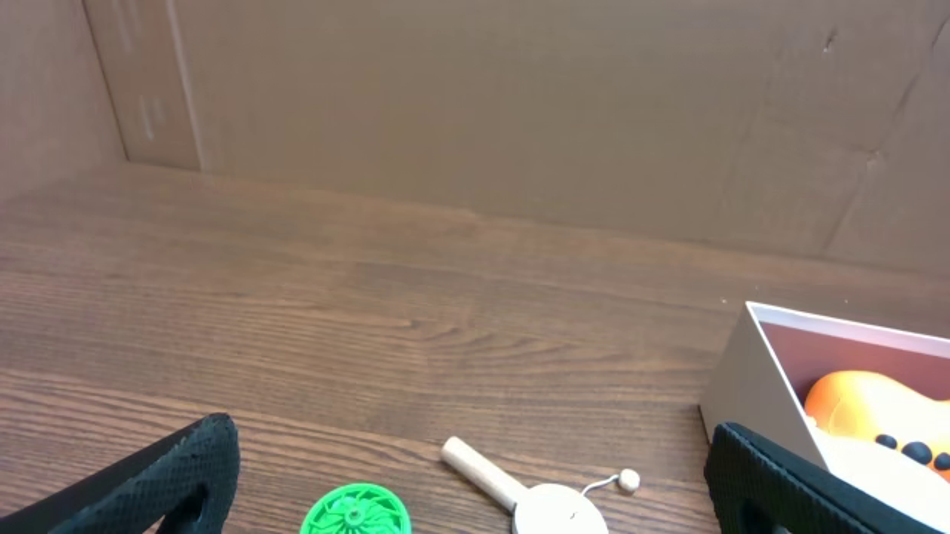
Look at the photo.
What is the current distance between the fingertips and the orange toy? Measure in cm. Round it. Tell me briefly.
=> roughly 29 cm
